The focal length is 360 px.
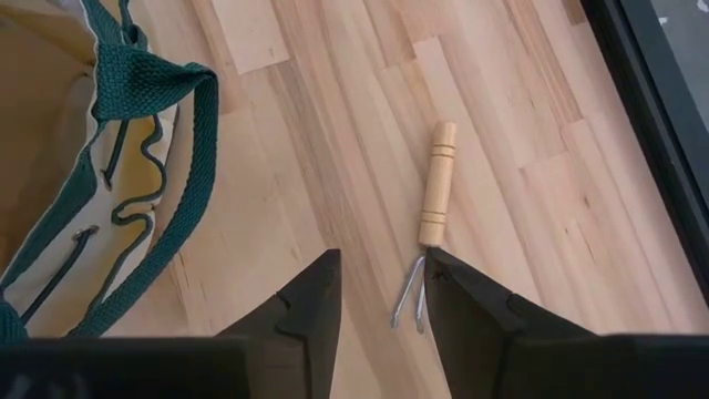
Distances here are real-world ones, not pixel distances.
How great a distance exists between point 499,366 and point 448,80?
265 mm

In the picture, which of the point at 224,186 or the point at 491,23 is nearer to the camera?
the point at 224,186

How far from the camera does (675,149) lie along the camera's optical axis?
11.29 inches

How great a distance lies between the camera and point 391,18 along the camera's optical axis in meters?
0.290

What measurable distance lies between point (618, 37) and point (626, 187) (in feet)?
0.405

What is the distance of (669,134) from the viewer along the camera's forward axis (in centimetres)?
28.7

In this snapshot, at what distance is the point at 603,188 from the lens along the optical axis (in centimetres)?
29.5

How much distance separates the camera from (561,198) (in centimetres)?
29.0

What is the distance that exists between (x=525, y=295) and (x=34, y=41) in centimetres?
41.7

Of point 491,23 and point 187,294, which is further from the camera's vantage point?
point 491,23

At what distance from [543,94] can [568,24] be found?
6.8 cm

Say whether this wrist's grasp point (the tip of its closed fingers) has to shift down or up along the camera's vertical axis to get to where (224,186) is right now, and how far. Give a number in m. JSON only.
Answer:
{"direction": "up", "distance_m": 0.029}

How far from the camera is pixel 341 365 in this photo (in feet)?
0.870

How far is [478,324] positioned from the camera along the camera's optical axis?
0.072 m

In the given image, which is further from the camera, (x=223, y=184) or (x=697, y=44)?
(x=697, y=44)

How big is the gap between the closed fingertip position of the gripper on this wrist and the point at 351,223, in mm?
165

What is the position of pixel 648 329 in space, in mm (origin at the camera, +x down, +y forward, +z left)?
(105, 289, -242)

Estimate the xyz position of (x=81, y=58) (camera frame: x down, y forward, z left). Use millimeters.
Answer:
(-106, 264, 201)

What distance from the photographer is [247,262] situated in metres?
0.265

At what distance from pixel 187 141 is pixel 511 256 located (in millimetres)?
266

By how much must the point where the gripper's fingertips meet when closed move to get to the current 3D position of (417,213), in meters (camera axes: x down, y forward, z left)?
(-0.009, 0.169, -0.041)

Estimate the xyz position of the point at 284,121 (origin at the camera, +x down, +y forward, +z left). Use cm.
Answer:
(-6.1, 27.5, 5.2)

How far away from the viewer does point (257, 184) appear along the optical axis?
0.270m

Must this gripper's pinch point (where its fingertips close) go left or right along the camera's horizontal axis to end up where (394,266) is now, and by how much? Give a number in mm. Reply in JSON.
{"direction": "right", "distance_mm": 23}

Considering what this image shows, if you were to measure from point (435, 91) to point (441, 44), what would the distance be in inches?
1.58
